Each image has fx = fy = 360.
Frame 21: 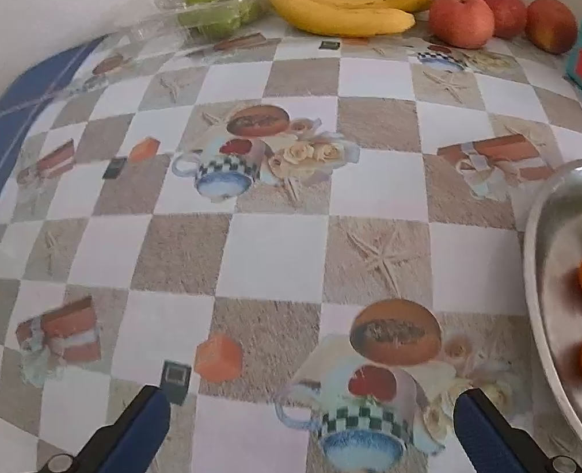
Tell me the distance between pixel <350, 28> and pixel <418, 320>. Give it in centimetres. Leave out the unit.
30.5
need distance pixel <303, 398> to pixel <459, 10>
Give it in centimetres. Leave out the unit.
38.5
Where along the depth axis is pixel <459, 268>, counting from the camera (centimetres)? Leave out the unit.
20.4
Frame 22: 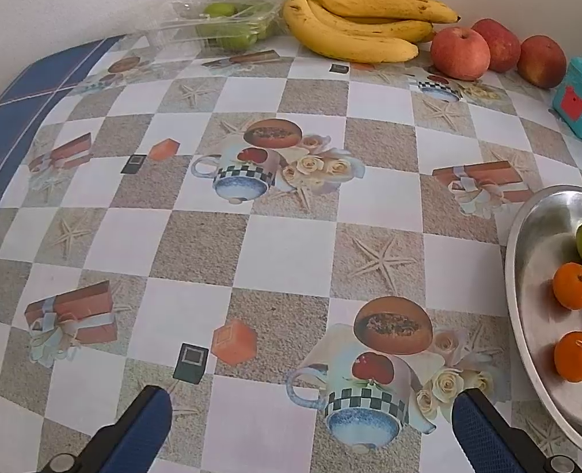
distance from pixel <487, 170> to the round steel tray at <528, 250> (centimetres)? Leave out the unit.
9.0
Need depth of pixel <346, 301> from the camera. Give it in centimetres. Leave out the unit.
23.1
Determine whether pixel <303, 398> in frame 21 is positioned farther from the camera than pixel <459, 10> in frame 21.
No.
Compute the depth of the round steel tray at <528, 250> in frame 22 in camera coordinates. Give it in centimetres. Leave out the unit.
23.8
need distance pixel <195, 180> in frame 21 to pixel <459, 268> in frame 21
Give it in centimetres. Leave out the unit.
20.1
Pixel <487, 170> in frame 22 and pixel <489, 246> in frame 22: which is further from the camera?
pixel <487, 170> in frame 22
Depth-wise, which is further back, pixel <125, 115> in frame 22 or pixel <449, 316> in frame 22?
pixel <125, 115> in frame 22
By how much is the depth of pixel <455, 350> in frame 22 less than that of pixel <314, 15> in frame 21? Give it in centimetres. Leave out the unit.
12.2
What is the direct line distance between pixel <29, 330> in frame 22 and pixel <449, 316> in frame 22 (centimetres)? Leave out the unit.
33.1
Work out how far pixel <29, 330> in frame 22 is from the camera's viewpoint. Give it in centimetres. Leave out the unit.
23.0
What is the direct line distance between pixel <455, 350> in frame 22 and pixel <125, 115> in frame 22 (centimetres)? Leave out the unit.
39.4
